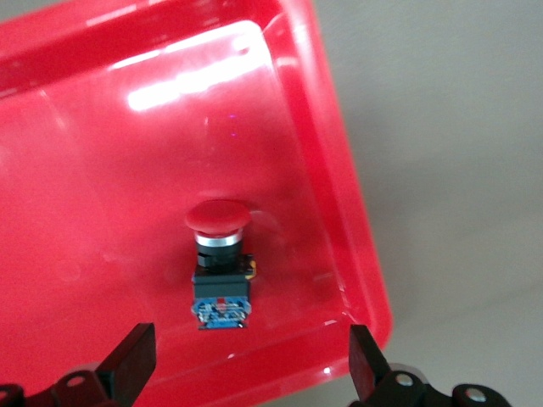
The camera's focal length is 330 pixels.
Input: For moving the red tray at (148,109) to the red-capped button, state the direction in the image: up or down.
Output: Down
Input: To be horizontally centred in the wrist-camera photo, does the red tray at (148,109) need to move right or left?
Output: Right
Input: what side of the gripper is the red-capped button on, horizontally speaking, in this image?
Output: Left
